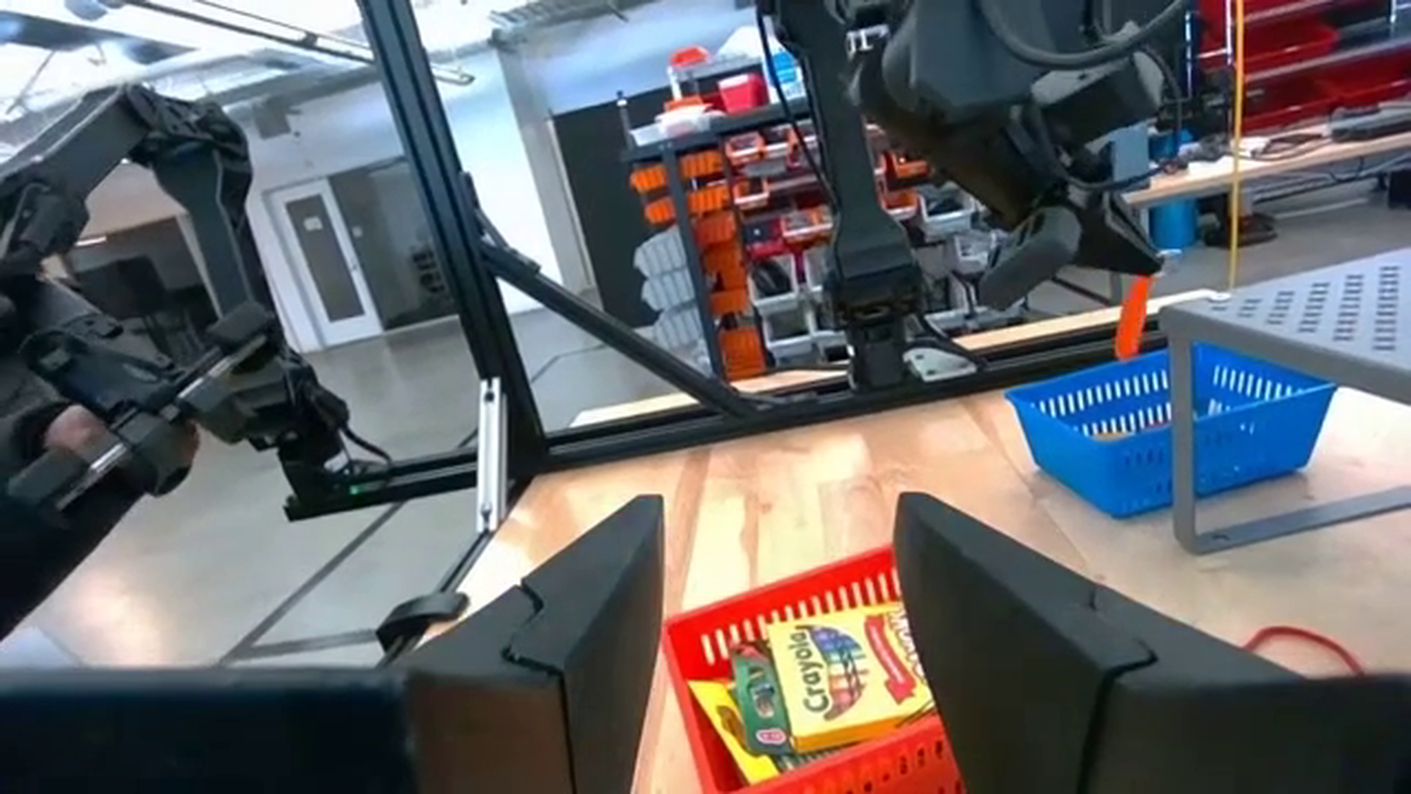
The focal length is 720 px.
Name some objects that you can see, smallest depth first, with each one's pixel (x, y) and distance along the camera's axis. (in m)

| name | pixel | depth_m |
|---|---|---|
| red plastic basket | [916, 759] | 0.251 |
| gray metal shelf | [1345, 325] | 0.278 |
| yellow crayon box | [845, 678] | 0.286 |
| blue plastic basket | [1103, 433] | 0.505 |
| red storage bin | [741, 93] | 2.233 |
| orange storage bin | [699, 164] | 2.483 |
| orange storage bin | [708, 199] | 2.534 |
| orange storage bin | [713, 230] | 2.619 |
| orange storage bin | [644, 179] | 2.625 |
| orange storage bin | [726, 265] | 2.682 |
| orange storage bin | [741, 349] | 2.731 |
| orange storage bin | [726, 301] | 2.748 |
| red storage bin | [1293, 100] | 3.442 |
| red storage bin | [1288, 43] | 3.531 |
| white door | [316, 239] | 4.599 |

